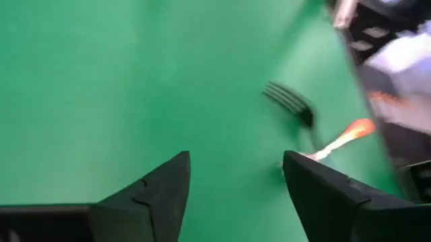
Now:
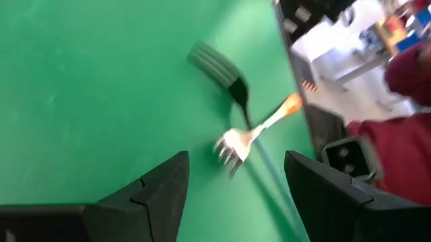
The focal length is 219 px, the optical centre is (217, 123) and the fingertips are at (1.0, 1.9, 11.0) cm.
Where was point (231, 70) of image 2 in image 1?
[298, 100]
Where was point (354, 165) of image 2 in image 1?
out of view
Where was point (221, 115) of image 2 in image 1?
[290, 137]
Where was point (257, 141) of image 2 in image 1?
[329, 160]
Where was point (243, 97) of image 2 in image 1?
[310, 121]
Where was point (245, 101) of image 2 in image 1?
[311, 124]
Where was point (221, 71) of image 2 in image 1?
[289, 101]
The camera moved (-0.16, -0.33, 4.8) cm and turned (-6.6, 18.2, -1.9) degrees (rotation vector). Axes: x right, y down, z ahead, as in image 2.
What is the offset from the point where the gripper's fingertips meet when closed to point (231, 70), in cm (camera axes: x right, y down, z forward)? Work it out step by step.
Same point in image 1: (298, 100)
Lens distortion: small
With the camera's turn undone = (298, 100) rotated by (6.6, -18.2, 1.9) degrees = (227, 78)
Disparity in y = 78 - 70 = 8 px, too small to triangulate
Depth by eye: about 19.6 cm
Right of the camera = (x - centre x) * depth / focal length = (231 - 217) * 19.6 / 219 = 1.3 cm
Down from the camera = (y - centre y) * depth / focal length = (70 - 123) * 19.6 / 219 = -4.7 cm
Offset = (right, down, depth) - fingertips = (1.3, -4.7, 19.6) - (1.0, 1.9, 11.0) = (0.3, -6.6, 8.6) cm
Between the fingers? no
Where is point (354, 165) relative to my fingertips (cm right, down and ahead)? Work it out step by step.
Same point in image 1: out of view, so can't triangulate
Depth by eye: about 22.3 cm
Right of the camera: about 14.1 cm
Down from the camera: about 4.4 cm
Offset = (right, down, depth) - fingertips = (14.1, 4.4, 22.3) - (1.0, 1.9, 11.0) = (13.1, 2.5, 11.3) cm
Between the fingers? no
